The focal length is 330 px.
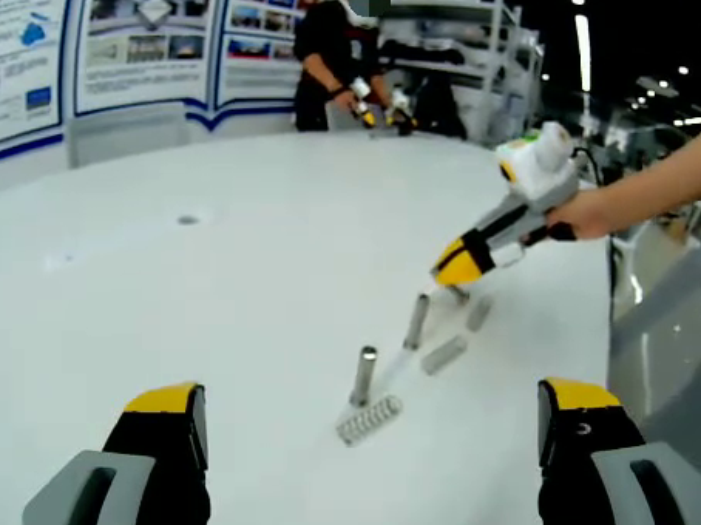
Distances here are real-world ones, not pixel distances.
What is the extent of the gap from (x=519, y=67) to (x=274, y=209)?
3.378 meters

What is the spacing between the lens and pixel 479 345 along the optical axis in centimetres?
31.3

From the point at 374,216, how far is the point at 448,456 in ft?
1.422

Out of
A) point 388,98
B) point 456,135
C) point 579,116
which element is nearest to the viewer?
point 388,98

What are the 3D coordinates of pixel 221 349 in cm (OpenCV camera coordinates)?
(-11.7, 8.1, 27.4)

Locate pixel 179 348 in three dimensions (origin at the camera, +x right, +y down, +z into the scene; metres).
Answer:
(-0.156, 0.081, 0.265)

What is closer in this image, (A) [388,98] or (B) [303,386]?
(B) [303,386]

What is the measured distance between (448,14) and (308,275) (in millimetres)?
2865

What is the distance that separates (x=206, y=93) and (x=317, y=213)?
197.4 centimetres

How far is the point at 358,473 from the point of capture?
0.192 metres

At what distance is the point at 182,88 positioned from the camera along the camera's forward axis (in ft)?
5.758

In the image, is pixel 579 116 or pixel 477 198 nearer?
pixel 477 198

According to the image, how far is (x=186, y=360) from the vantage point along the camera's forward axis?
25.5cm

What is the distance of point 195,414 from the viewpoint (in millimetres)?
84

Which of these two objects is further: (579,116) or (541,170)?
(579,116)

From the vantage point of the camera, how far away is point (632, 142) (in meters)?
3.298

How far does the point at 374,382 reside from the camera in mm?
266

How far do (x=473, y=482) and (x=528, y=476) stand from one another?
4.7cm

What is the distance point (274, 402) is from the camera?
23.6cm

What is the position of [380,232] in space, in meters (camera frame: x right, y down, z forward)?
(0.048, -0.048, 0.521)

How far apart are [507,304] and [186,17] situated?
7.666 ft

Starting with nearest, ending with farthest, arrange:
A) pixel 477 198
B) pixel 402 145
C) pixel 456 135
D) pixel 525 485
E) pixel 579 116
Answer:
1. pixel 525 485
2. pixel 477 198
3. pixel 402 145
4. pixel 456 135
5. pixel 579 116

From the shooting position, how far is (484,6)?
5.377 ft
